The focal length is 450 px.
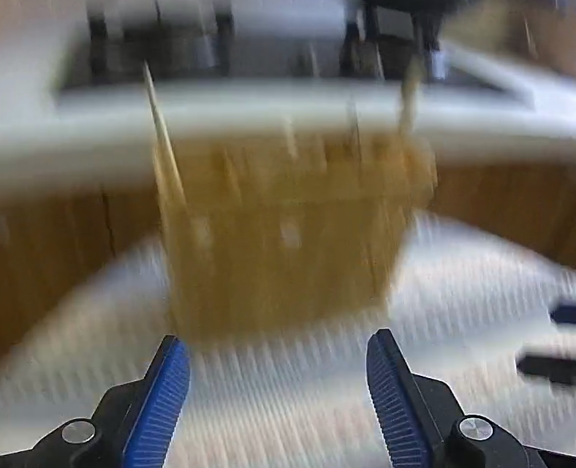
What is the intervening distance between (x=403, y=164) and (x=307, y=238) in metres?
0.096

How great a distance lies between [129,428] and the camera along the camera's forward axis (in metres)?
0.080

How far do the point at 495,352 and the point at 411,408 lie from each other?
317mm

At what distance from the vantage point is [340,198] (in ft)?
0.922

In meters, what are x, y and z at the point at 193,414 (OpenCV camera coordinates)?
(-0.065, 0.125, 0.288)

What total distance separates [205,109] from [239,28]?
1.470 feet

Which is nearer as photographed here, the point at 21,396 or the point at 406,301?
the point at 21,396

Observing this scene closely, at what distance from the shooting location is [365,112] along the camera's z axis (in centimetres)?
47.6

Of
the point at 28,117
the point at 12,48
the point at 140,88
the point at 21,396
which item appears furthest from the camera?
the point at 12,48

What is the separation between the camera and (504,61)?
97.1 centimetres

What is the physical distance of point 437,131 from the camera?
50.0 centimetres

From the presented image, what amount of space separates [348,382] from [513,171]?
47.5 cm

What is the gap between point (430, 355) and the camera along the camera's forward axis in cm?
34.9

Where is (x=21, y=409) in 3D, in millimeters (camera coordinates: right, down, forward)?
(-191, 126, 265)

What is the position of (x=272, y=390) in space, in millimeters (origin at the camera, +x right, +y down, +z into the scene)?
(-11, 113, 311)

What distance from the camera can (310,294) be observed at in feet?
1.087

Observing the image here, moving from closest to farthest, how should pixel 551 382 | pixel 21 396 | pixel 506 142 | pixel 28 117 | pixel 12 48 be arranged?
pixel 551 382 < pixel 21 396 < pixel 28 117 < pixel 506 142 < pixel 12 48

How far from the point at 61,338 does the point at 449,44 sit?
1.083m

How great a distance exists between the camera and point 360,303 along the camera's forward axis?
0.362 m

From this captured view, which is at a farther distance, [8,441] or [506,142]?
[506,142]

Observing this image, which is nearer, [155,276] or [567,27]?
[155,276]

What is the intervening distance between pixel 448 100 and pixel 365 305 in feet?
1.138

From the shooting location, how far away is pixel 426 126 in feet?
1.609
